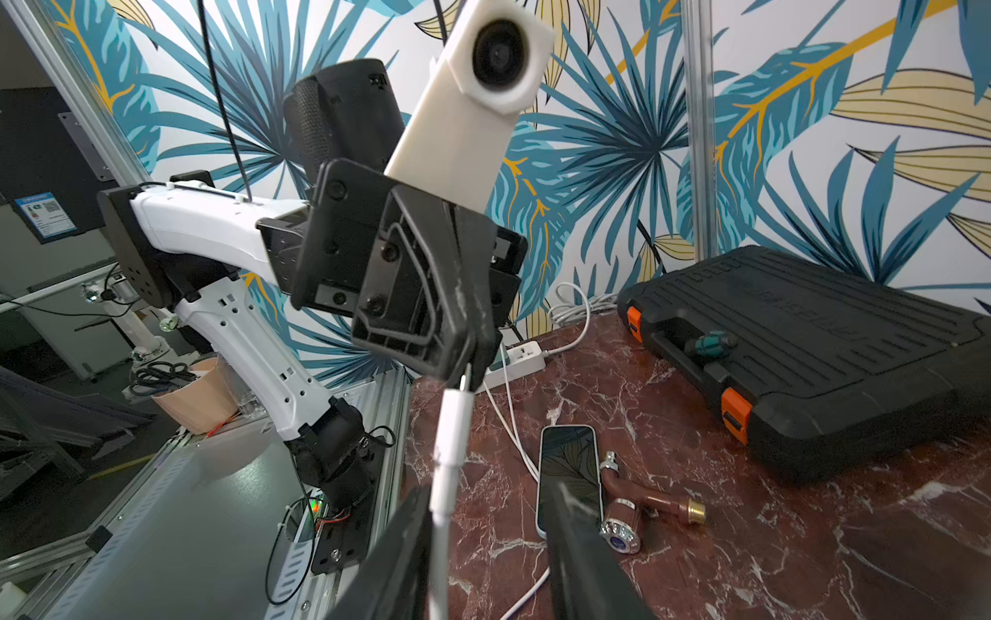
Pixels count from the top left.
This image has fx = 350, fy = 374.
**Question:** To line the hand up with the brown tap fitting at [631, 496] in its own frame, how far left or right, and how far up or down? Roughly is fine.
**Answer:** right by 0.16 meters; down by 0.26 meters

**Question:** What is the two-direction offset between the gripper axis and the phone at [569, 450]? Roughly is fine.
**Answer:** right by 0.11 meters; down by 0.28 meters

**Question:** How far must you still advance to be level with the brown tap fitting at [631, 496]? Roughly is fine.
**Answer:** 0.19 meters

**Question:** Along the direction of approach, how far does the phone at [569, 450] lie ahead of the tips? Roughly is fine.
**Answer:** 0.27 meters

